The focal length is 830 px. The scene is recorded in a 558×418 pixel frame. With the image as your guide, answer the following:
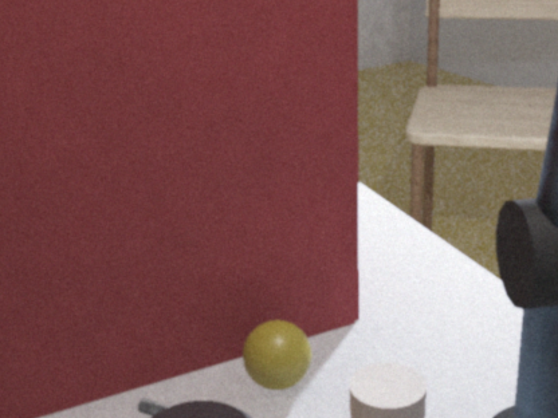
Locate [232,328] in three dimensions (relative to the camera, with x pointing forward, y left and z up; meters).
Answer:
(0.606, 0.034, -0.088)

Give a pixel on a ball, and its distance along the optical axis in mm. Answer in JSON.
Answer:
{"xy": [276, 355], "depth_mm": 552}

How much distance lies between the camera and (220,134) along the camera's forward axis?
1.796ft

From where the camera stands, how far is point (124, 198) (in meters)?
0.535

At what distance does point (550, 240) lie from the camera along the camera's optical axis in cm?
39.0

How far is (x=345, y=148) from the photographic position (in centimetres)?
59.2

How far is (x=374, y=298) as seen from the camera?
0.689 m

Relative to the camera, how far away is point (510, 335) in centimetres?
62.6

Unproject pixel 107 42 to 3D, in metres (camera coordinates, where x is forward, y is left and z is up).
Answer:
(0.496, 0.101, 0.099)

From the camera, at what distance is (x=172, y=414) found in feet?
1.128

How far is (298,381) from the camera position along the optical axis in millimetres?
567
